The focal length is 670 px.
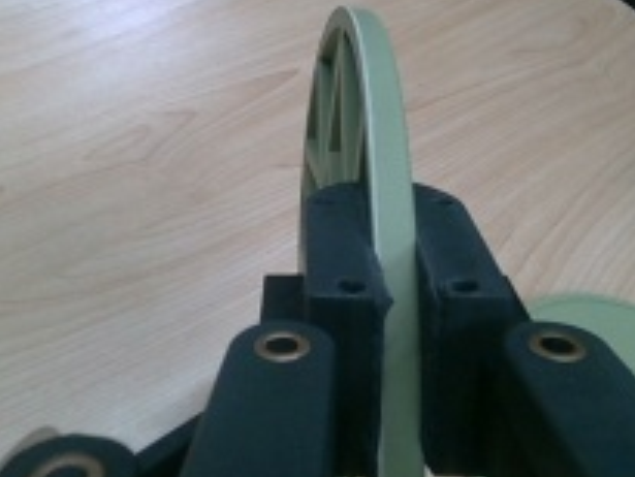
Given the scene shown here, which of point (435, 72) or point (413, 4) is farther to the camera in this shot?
point (413, 4)

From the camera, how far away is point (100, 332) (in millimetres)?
256

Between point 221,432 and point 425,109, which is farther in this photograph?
point 425,109

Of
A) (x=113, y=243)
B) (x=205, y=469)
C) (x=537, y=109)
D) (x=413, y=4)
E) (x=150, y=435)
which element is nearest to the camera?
(x=205, y=469)

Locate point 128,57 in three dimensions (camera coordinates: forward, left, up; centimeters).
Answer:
(34.5, 9.9, 9.5)

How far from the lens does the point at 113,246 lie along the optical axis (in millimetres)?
279

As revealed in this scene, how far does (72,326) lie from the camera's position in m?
0.254

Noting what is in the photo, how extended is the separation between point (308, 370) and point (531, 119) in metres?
0.371

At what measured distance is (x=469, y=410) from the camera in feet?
0.268

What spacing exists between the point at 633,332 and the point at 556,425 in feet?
0.931

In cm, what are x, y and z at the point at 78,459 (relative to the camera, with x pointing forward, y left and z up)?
(6.1, 2.2, -2.0)

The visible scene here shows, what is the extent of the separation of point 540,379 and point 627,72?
46.3 centimetres

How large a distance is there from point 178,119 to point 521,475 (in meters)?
0.285

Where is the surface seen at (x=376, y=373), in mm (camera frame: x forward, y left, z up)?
(81, -7, -16)

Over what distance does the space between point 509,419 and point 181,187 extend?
0.820 ft

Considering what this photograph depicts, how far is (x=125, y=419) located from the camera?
0.788 feet

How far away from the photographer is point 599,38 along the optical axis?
48.4 cm

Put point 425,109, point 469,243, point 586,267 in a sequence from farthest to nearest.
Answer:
point 425,109 → point 586,267 → point 469,243

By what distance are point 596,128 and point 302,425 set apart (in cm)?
40.6

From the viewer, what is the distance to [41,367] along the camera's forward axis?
242 millimetres

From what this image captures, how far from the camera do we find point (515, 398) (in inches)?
2.78

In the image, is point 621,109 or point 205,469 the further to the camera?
point 621,109

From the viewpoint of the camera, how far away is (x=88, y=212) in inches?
11.20
